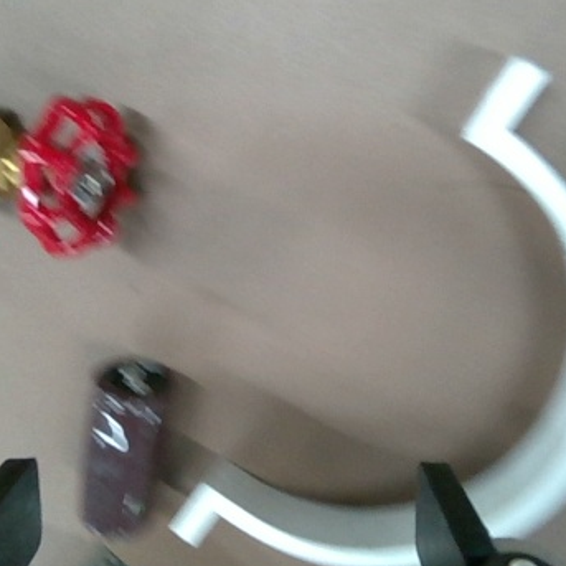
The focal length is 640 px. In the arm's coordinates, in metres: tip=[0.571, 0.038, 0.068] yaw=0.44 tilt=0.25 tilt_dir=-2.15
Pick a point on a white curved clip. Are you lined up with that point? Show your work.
White curved clip: pixel (532, 482)
Going straight down, the gripper lands at: (283, 378)
Gap right in the picture ~ 0.086 m
Gap up in the picture ~ -0.023 m
Picture right, in the arm's axes = (cos(yaw), sin(yaw)) = (cos(0.44), sin(0.44)) = (0.905, 0.426)
Picture up, in the arm's axes = (-sin(yaw), cos(yaw)) = (-0.426, 0.905)
Move = gap right * picture right + gap up * picture up = 0.086 * (0.905, 0.426) + (-0.023) * (-0.426, 0.905) = (0.088, 0.016) m
Target = tip + move = (0.571, 0.038) + (0.088, 0.016) = (0.659, 0.054) m
Length of the move = sqrt(0.088**2 + 0.016**2) = 0.089 m
Lined up (within 0.02 m)? 0.089 >= 0.02, so no
